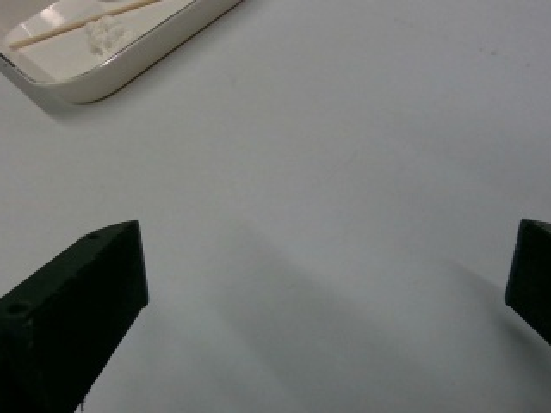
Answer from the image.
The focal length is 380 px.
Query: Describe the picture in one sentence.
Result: Two dark gripper fingers reach in from the sides over a plain pale surface, with part of a white tray holding a thin stick and a small white crumpled clump at the top left.
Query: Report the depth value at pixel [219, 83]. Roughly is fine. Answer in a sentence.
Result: I'd estimate 183 mm.
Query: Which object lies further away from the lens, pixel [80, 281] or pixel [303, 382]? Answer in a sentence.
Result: My answer is pixel [303, 382].
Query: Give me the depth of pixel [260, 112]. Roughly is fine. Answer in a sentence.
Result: The camera is 165 mm from pixel [260, 112].
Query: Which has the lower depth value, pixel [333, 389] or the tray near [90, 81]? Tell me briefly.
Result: Pixel [333, 389].
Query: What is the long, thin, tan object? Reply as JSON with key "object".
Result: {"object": "stick"}
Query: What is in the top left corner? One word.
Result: Tray
